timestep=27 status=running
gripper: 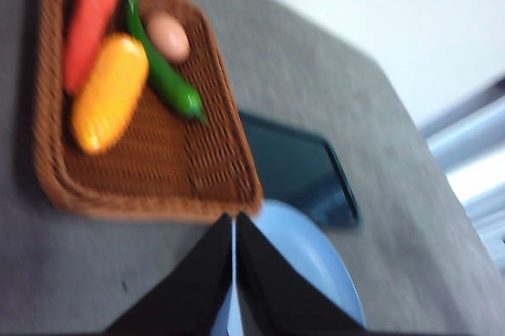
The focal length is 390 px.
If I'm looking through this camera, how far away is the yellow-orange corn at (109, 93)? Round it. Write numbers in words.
Thirty-two centimetres
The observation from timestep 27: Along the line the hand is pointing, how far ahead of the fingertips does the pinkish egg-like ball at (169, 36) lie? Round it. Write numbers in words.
Thirty-five centimetres
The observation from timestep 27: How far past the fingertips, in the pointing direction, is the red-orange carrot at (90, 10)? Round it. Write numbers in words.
Twenty-eight centimetres
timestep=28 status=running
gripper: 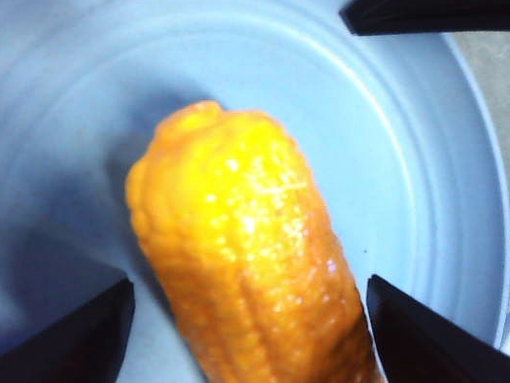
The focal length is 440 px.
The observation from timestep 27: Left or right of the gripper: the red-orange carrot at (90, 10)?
Left
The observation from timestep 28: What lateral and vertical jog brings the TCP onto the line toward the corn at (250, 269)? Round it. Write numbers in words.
Left: zero centimetres, up: two centimetres
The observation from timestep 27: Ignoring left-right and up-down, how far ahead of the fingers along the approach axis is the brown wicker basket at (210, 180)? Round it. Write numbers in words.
Twenty-four centimetres
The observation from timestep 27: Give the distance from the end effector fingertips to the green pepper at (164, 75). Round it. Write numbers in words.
Thirty-two centimetres
